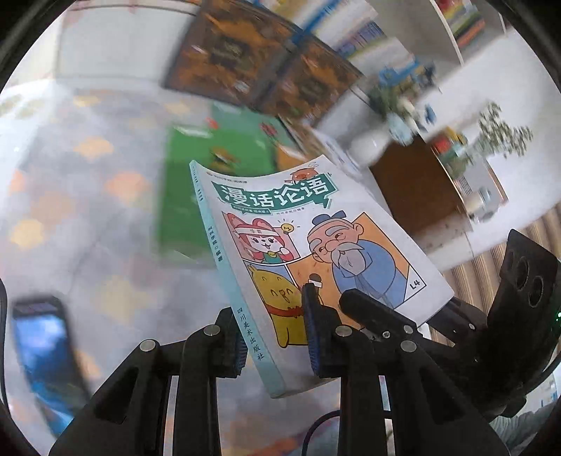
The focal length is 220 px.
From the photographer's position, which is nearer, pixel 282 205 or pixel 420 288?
pixel 420 288

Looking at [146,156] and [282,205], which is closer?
[282,205]

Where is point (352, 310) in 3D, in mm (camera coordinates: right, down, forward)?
(43, 45, 116)

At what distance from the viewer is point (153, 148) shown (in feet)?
0.81

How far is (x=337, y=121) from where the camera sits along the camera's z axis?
0.57 m

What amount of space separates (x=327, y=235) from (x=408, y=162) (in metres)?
0.62

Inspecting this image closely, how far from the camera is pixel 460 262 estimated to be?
1267 mm

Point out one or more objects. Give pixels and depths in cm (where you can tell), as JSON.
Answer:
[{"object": "phone", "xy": [42, 351]}, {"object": "white comic book", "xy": [315, 239], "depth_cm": 16.4}]

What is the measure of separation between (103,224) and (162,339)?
13.0cm

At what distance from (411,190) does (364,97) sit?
323 millimetres

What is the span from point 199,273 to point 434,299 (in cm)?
21.4

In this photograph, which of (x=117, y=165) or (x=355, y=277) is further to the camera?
(x=117, y=165)

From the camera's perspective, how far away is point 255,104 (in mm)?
425

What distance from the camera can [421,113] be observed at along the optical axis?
0.48 meters

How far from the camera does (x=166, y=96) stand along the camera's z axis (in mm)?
312

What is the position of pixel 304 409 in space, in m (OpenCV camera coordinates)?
(0.032, 0.212, 0.196)

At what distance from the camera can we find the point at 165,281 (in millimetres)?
188

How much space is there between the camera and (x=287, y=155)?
0.36 metres
